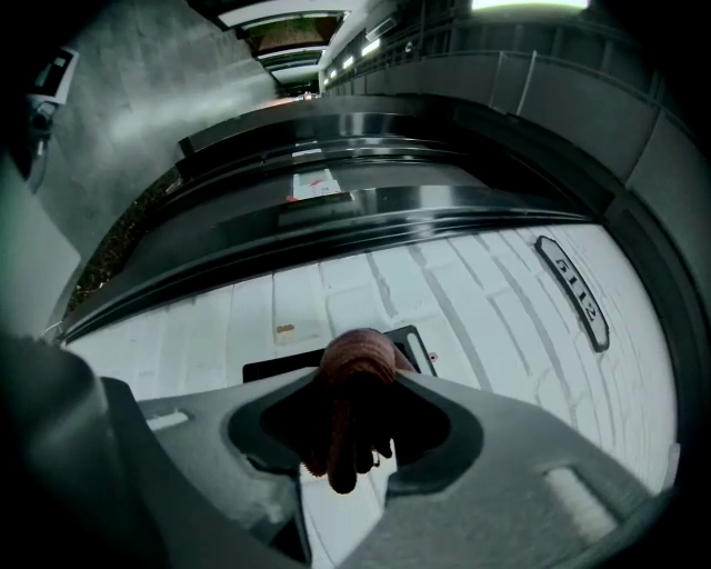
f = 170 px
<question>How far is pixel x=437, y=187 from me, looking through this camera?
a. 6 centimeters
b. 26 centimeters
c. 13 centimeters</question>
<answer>b.</answer>
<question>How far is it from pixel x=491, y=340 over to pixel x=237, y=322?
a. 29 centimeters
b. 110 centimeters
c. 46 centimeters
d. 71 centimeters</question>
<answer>a.</answer>
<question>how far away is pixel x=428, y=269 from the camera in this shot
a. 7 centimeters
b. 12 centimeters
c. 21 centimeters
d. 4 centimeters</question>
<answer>c.</answer>
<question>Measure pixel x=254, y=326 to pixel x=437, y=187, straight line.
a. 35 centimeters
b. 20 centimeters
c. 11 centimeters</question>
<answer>a.</answer>
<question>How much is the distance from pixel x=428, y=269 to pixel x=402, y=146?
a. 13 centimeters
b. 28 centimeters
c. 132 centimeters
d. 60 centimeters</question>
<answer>c.</answer>
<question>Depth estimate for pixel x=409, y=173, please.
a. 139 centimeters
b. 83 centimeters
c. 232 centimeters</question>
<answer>b.</answer>
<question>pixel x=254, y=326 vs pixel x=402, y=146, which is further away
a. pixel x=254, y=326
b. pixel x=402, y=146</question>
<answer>b.</answer>
